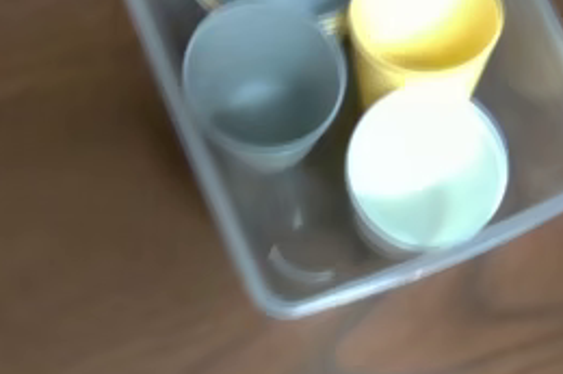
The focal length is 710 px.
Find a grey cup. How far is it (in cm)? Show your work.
Pixel: (265, 63)
Edges: (197, 29), (325, 128)
Size in pixels = sqrt((325 - 197)^2 + (128 - 29)^2) = 162 px
Real size ≈ 7.9 cm
Depth = focal length * real size / size in pixels = 710 * 7.9 / 162 = 34.6 cm
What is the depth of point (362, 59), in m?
0.343
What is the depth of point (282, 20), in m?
0.346
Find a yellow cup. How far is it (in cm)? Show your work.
Pixel: (425, 5)
Edges: (352, 32), (503, 20)
Size in pixels = sqrt((503 - 352)^2 + (32 - 20)^2) = 151 px
Real size ≈ 7.4 cm
Depth = focal length * real size / size in pixels = 710 * 7.4 / 151 = 34.8 cm
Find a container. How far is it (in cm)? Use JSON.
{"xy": [308, 266], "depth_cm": 40.7}
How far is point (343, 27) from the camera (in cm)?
37.2
